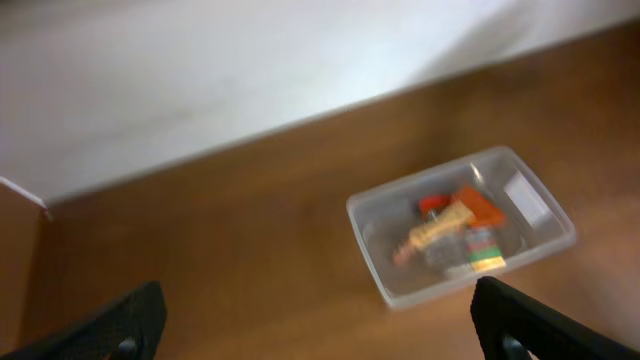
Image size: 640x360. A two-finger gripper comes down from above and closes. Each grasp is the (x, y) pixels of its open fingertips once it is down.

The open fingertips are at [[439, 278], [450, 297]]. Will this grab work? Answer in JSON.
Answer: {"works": true}

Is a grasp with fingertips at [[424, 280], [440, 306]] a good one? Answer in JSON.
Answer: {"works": true}

